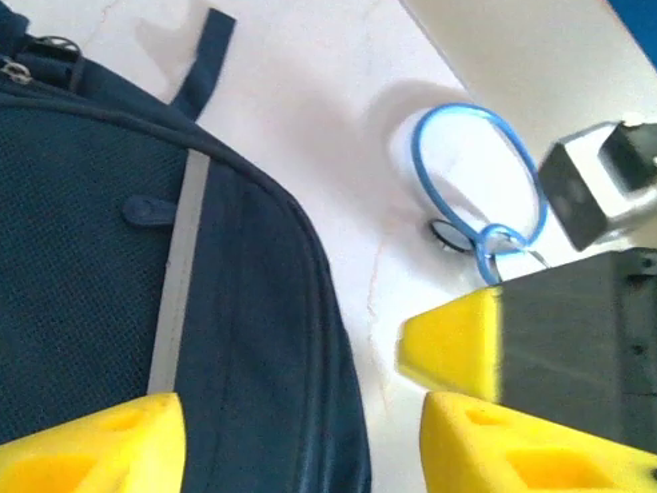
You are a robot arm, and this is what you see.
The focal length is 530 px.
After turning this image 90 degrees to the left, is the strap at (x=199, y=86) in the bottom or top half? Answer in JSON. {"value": "bottom"}
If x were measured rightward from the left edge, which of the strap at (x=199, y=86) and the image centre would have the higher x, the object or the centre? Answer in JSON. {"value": "the centre"}
